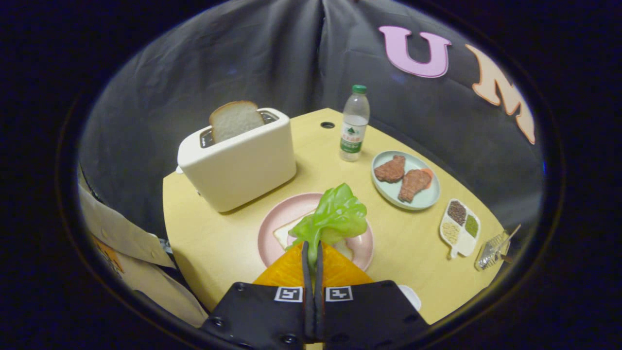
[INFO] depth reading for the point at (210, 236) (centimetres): 27.8
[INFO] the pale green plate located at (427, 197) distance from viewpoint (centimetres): 32.9
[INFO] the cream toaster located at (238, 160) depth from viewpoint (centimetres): 24.1
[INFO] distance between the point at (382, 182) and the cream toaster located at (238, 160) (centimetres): 32.8
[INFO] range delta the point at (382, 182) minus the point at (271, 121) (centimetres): 10.3
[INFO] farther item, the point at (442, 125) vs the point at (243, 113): point at (442, 125)
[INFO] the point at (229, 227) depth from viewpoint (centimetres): 29.7
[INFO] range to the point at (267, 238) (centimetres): 26.5
